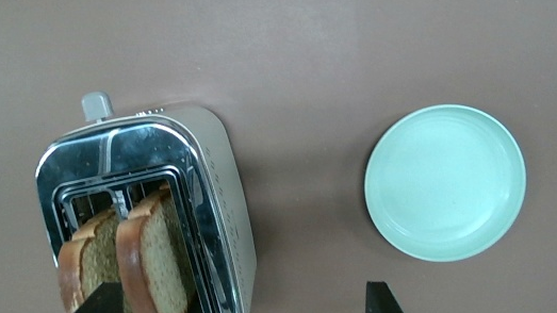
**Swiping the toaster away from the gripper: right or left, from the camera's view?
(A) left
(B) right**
(A) left

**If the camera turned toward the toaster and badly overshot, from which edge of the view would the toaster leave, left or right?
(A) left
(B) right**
(B) right

